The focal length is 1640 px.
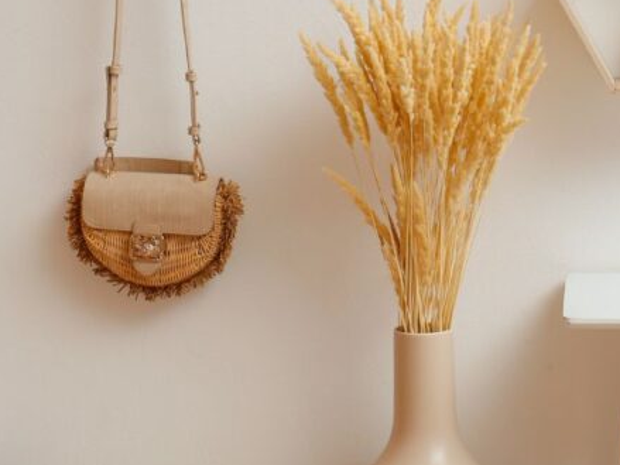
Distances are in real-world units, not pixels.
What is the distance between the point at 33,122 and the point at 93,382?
46 cm

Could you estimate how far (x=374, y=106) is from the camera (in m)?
2.49

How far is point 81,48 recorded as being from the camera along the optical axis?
9.10 ft

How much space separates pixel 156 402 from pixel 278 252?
1.11 feet

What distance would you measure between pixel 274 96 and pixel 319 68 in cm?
27

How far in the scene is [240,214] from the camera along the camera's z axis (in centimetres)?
274

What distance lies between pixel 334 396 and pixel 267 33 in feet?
2.05

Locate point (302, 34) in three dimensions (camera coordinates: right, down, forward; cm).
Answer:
(-1, -33, 270)

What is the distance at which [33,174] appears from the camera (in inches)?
111

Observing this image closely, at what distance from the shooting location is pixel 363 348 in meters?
2.79

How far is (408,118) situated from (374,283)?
16.1 inches

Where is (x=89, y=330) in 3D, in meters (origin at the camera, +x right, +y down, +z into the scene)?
(-0.37, 0.17, 2.84)

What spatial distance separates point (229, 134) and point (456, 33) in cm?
43

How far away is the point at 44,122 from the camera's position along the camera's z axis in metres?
2.80

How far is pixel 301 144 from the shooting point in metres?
2.75

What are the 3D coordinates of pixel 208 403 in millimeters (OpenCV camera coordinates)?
(-173, 293, 2836)

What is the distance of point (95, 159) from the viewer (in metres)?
2.79

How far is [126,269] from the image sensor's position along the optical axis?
2.72 metres
